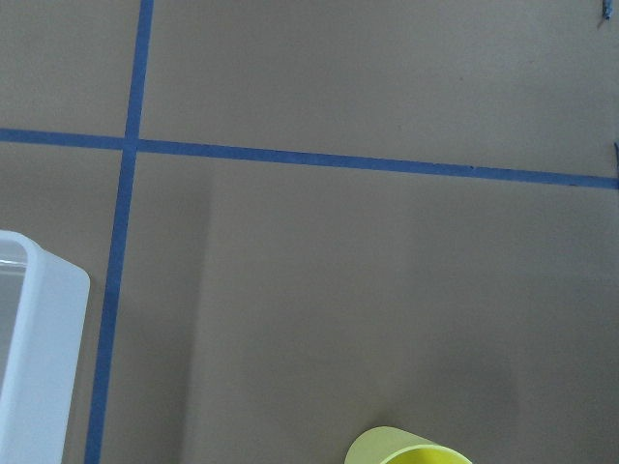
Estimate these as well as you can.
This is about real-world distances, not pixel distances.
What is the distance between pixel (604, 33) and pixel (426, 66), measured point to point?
approx. 17.3 cm
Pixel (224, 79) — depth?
approx. 34.8 cm
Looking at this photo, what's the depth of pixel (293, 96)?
approx. 35.2 cm
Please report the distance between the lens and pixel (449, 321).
approx. 33.7 cm
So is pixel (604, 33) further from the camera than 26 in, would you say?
nope
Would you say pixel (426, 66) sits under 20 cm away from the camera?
nope
